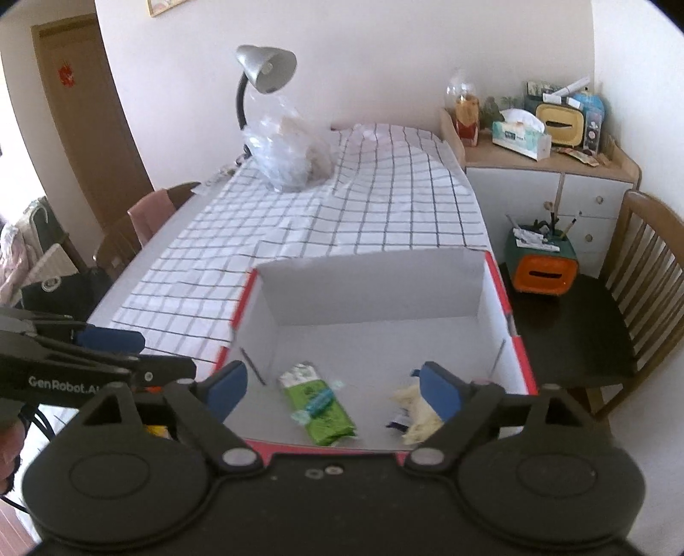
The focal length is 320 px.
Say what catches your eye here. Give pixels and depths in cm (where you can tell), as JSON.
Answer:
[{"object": "small blue wrapped candy", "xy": [318, 402], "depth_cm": 31.9}, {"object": "desk lamp", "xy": [265, 72], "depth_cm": 66.0}, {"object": "orange-green holder", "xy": [543, 269], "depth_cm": 69.4}, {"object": "red cardboard box", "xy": [519, 355], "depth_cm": 23.6}, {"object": "clear plastic bag", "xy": [290, 154]}, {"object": "pale yellow wrapped snack", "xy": [417, 417], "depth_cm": 27.3}]

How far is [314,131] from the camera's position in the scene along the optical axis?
0.714 m

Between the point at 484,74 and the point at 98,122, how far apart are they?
8.474 ft

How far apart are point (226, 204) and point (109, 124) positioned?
2.144 metres

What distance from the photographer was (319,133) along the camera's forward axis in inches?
28.55

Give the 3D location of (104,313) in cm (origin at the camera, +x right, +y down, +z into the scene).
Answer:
(-49.7, 4.7, 55.1)

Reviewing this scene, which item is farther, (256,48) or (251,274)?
(256,48)

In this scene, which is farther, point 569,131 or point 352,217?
point 569,131

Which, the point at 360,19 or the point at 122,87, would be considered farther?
the point at 122,87

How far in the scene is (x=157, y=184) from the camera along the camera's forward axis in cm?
127.0

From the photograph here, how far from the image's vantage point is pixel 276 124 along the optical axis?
2.289 ft

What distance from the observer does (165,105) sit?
3.259ft

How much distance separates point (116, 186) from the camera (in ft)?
6.573

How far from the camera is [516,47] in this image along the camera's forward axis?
0.686 metres

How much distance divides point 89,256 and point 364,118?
2.084m

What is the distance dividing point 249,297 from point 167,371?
19.5cm

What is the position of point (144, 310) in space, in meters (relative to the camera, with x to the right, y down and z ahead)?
(-0.367, 0.036, 0.529)

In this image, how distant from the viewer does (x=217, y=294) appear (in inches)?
20.58
